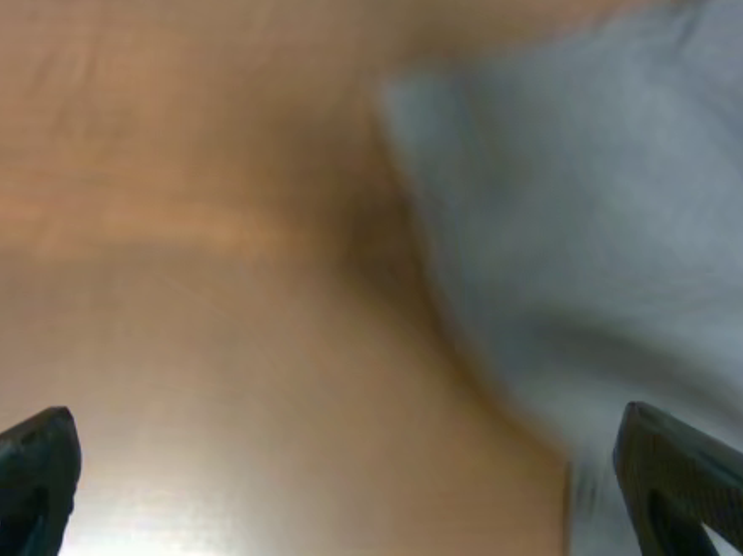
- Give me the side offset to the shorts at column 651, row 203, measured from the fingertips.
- Just about 16.7 cm right.
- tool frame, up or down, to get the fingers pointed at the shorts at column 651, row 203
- You'd move down.
